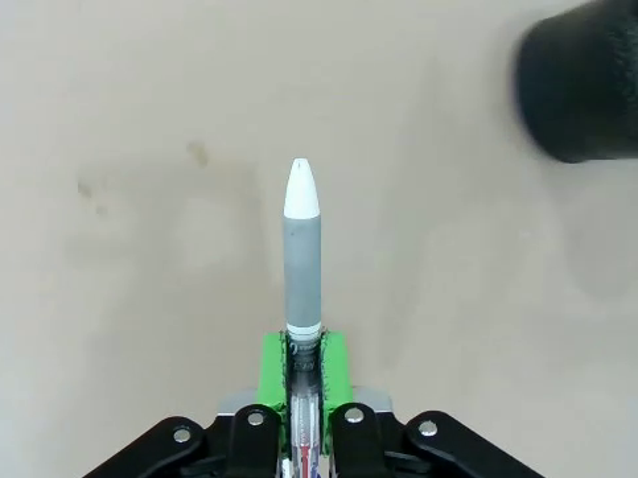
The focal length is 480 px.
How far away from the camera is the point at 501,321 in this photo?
0.810 feet

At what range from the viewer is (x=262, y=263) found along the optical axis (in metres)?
0.226

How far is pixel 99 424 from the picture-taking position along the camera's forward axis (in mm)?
228

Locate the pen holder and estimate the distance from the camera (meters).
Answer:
(620, 64), 0.143 meters

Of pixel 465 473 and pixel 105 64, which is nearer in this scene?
pixel 465 473

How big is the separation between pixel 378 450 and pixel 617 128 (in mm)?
158

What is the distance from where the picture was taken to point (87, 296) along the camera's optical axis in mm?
217

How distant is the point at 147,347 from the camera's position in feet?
0.739

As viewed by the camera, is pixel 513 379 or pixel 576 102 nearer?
pixel 576 102

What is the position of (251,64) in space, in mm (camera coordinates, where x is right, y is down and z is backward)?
(-30, -81, -209)

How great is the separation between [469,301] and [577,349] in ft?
0.286

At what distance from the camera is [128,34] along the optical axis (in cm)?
19.9

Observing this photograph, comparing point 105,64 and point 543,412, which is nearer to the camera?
point 105,64

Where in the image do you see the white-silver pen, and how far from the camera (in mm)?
[303,256], 126 mm

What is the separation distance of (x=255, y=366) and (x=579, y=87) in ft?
0.654

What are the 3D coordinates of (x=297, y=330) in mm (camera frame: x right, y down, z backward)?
(-6, 27, -137)

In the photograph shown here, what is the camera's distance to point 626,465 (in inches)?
11.13

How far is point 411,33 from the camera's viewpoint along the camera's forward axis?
8.49 inches

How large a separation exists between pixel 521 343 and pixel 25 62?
0.993ft
